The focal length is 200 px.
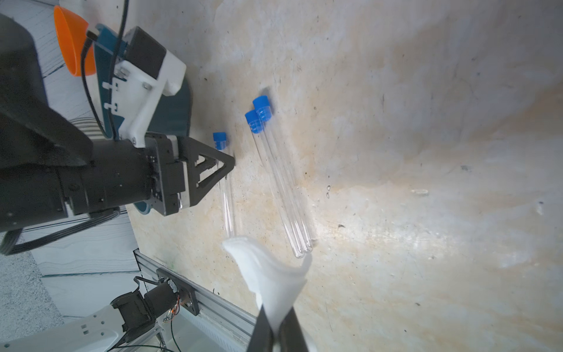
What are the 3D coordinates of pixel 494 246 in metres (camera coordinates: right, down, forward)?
(0.139, 0.035, 0.126)

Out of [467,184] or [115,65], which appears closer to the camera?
[467,184]

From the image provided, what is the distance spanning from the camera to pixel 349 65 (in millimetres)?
151

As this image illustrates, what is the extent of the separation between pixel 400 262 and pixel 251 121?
184mm

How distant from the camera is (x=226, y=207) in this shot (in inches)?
11.79

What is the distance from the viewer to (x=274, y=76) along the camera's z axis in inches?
7.63

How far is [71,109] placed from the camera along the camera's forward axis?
21.92 inches

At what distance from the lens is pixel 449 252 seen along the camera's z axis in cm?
14.1

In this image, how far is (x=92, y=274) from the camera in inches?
24.14

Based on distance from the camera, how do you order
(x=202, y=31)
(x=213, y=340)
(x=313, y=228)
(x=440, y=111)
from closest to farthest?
(x=440, y=111) → (x=313, y=228) → (x=202, y=31) → (x=213, y=340)

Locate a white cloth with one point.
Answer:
(270, 279)

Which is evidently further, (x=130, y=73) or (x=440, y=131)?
(x=130, y=73)

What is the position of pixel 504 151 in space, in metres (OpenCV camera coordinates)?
(0.131, -0.019, 0.114)

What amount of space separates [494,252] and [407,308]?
0.078 meters

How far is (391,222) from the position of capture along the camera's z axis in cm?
16.1

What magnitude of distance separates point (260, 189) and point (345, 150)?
114 mm

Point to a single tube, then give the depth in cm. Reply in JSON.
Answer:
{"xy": [227, 188], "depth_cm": 28.6}

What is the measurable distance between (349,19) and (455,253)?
174mm

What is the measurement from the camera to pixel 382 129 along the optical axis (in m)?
0.148
